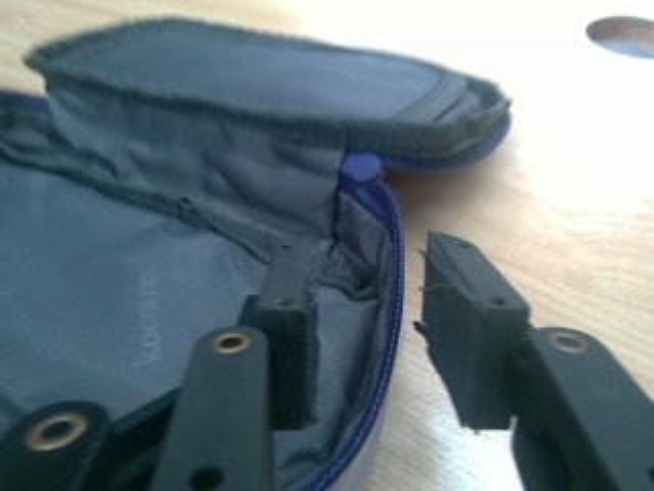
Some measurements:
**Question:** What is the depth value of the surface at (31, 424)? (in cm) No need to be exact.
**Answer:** 6 cm

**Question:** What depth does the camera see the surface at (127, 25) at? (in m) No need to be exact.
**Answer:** 0.26 m

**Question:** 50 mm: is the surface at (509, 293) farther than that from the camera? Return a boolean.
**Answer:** true

